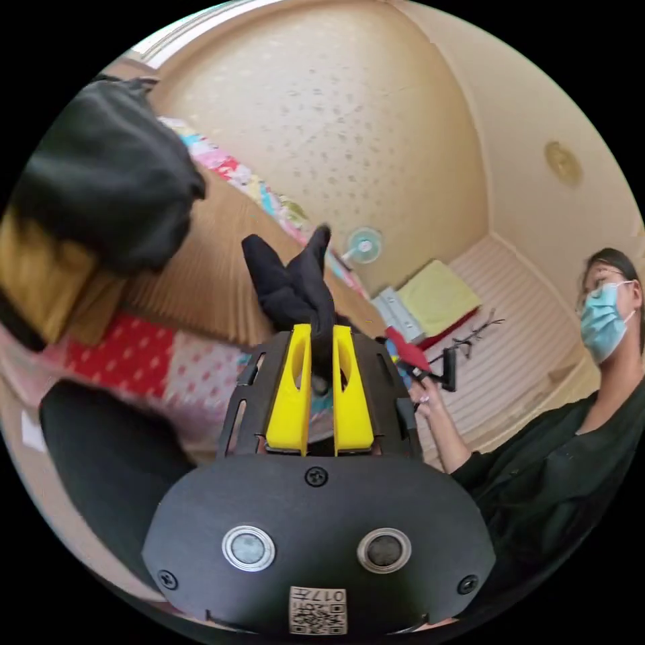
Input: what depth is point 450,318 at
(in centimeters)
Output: 220.6 centimeters
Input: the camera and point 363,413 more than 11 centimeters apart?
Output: no
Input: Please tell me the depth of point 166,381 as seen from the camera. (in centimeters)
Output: 16.9 centimeters
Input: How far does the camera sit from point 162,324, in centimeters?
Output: 17.8 centimeters
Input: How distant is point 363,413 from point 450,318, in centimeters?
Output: 270.4 centimeters
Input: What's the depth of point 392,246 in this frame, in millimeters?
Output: 2226 millimeters
